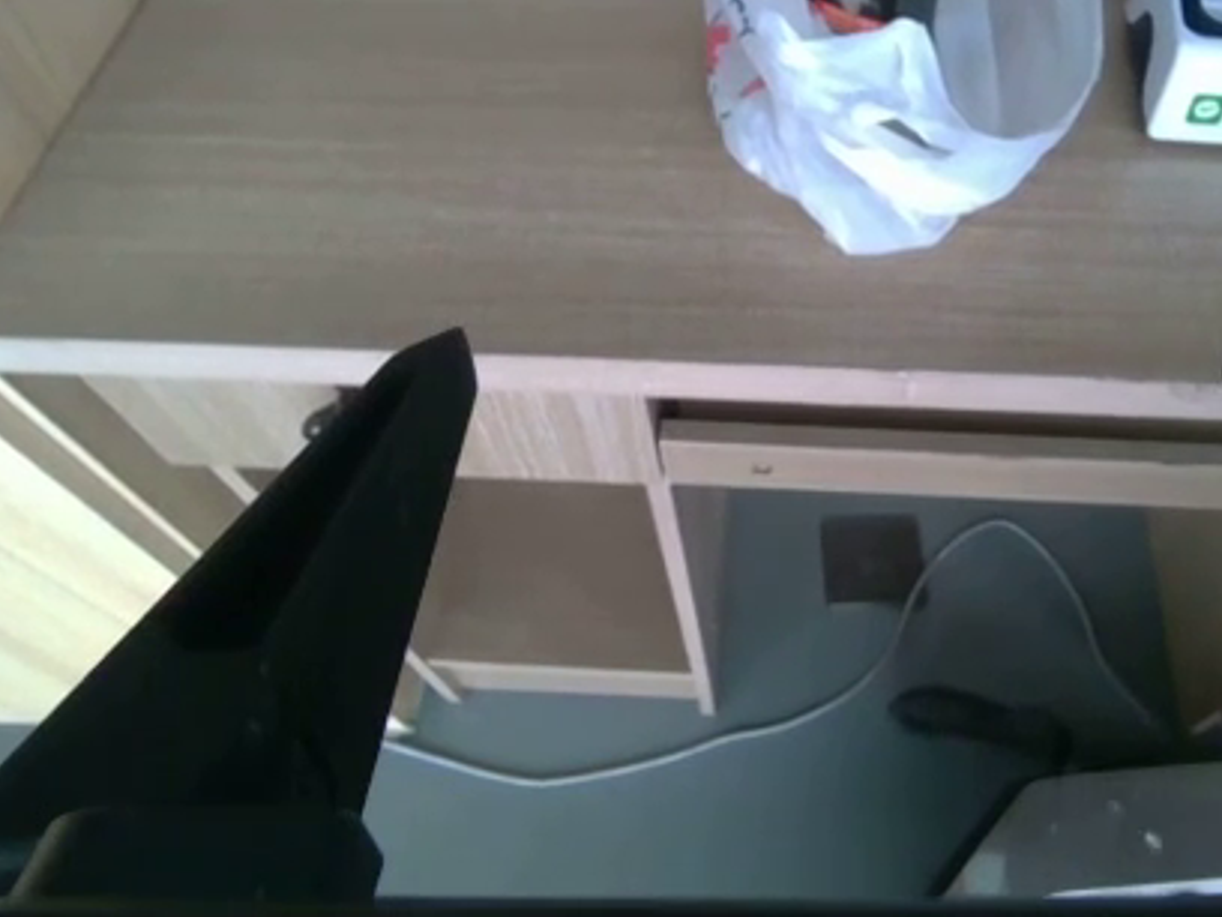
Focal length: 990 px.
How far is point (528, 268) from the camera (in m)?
0.464
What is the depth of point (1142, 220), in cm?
48.7
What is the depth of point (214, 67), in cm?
54.1
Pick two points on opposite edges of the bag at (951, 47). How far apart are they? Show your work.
Actual span ≈ 19.7 cm
Opposite edges: (708, 47), (1100, 47)
Apparent span = 1100 - 708 = 392 px
